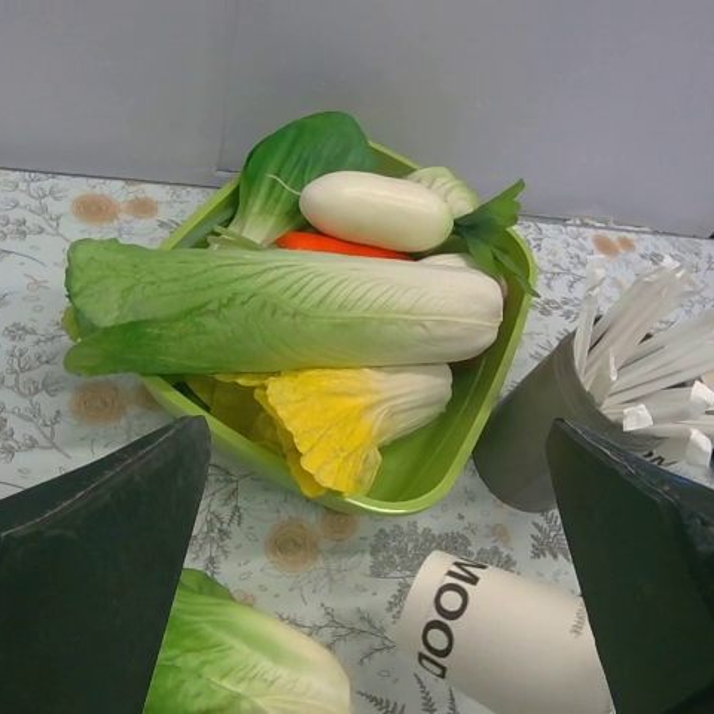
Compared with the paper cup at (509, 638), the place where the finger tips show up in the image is higher.
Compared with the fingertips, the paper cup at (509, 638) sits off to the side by 2.6 inches to the right.
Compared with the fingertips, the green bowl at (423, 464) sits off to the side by 1.3 inches to the right.
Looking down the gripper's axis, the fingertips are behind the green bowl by 6.4 inches.
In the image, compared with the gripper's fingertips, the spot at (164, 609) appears lower.
